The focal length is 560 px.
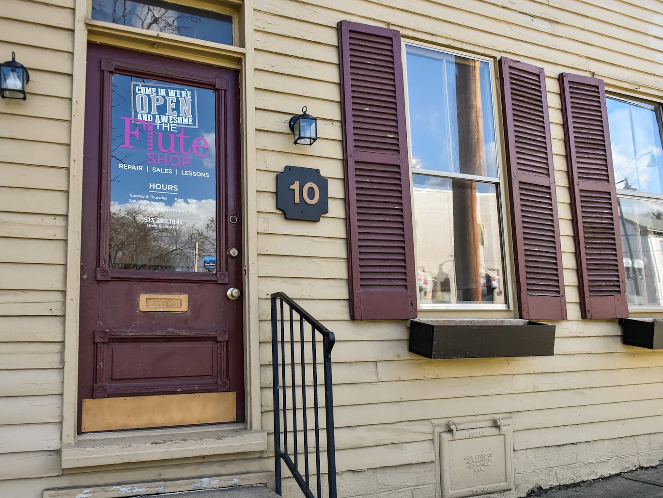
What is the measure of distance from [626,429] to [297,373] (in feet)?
8.16

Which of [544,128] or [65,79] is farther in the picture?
[544,128]

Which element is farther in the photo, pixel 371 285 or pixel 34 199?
pixel 371 285

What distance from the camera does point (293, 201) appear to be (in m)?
3.05

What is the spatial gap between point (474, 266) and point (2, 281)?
264 centimetres

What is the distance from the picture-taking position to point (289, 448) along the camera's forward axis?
9.42ft

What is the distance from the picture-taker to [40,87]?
2632mm

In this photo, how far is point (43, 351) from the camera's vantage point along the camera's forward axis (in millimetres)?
2474

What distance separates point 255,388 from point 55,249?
1148 millimetres

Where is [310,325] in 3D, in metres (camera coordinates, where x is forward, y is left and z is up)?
(2.65, 0.10, -0.36)

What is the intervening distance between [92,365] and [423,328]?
171 centimetres

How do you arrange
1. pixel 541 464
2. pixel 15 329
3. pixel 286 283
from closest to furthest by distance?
pixel 15 329 < pixel 286 283 < pixel 541 464

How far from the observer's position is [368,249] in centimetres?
321

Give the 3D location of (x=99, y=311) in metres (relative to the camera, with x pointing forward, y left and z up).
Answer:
(2.67, 1.11, -0.30)

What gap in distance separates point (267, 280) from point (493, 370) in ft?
5.11

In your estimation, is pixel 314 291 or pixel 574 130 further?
pixel 574 130

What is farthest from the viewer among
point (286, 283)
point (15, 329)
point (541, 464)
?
point (541, 464)

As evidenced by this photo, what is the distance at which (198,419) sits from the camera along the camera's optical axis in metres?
2.77

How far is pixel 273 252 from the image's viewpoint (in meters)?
2.98

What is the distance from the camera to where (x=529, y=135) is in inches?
153

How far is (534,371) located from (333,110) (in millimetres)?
2077

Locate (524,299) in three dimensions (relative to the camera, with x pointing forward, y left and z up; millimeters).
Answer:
(3592, -1238, -326)

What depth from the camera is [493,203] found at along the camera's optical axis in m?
3.77
